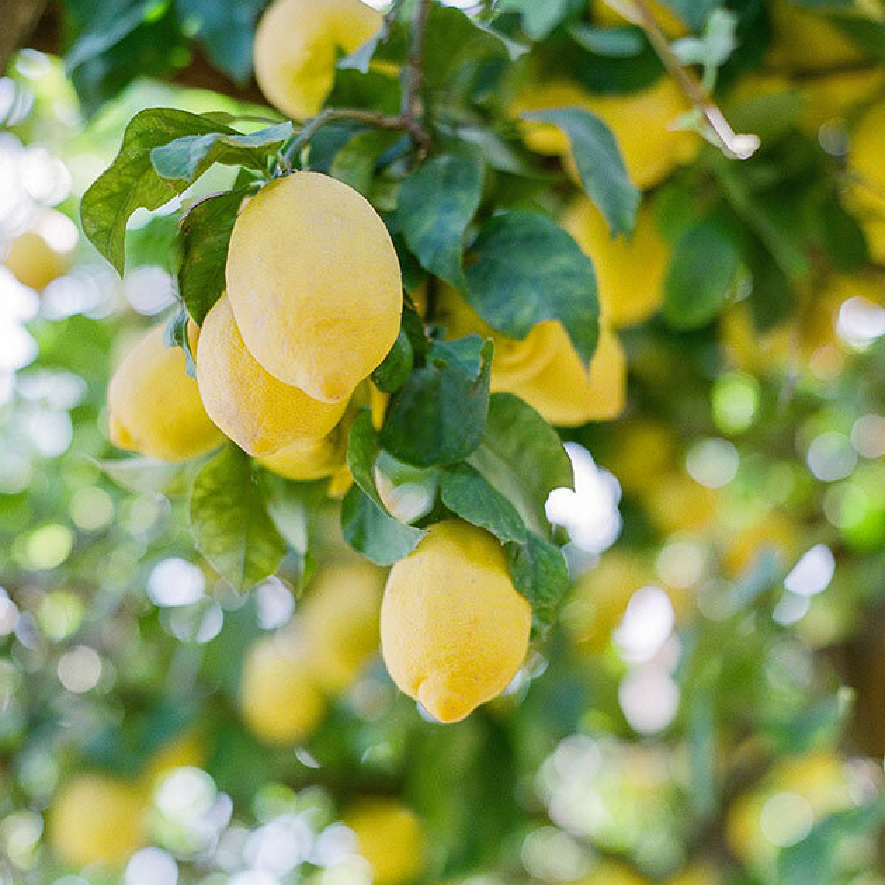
[INFO] the yellow lemon at (313, 284) width across: 2.5 inches
[INFO] nearest to cam (the thin twig at (422, 11)|the yellow lemon at (313, 284)): the yellow lemon
[INFO] the green leaf at (134, 180) camera depth: 31.2 inches
